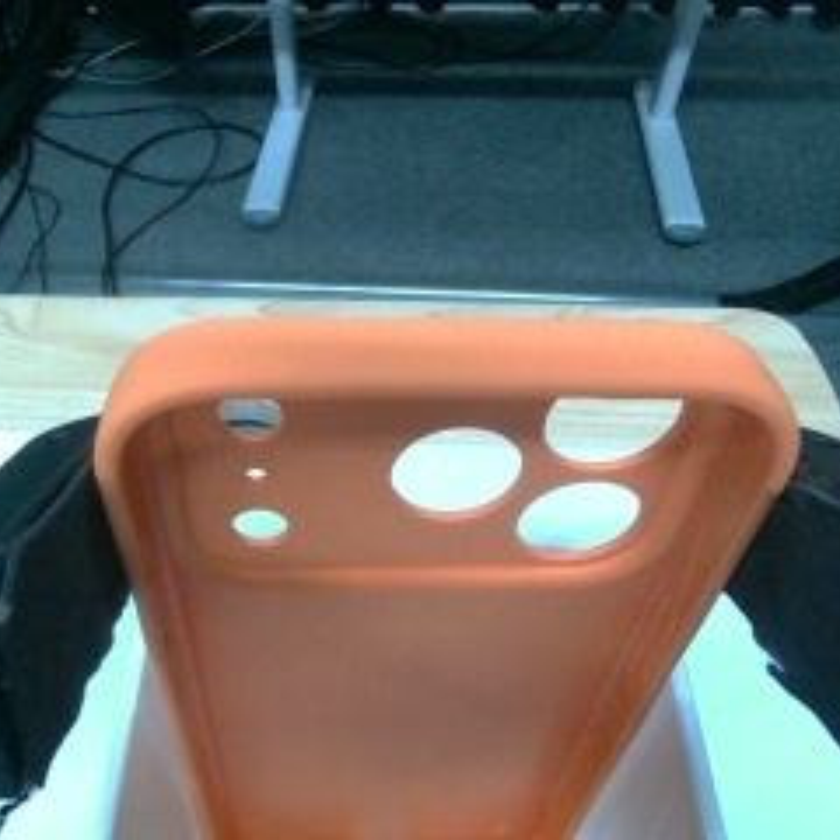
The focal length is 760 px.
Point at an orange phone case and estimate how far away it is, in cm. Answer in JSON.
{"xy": [414, 656], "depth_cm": 10.2}
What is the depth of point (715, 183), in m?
1.449
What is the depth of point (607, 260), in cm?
132.1
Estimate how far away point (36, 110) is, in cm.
167.6
